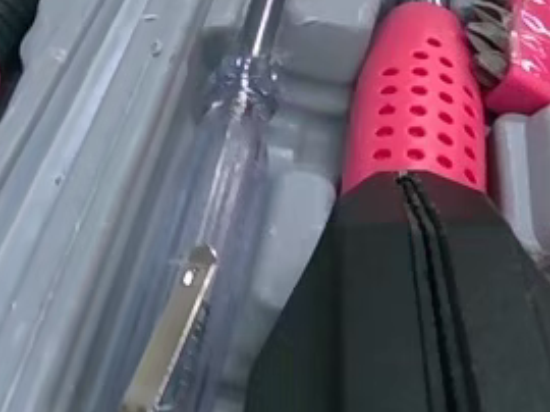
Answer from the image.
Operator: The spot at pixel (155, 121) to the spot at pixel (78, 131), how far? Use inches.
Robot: About 0.4 inches
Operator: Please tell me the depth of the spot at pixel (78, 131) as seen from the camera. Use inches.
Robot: About 4.5 inches
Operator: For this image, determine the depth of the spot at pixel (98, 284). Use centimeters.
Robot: About 10.2 centimeters
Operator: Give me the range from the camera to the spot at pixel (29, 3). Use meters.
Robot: About 0.129 meters
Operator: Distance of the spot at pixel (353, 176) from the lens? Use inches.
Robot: About 4.6 inches
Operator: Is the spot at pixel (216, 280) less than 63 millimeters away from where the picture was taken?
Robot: No
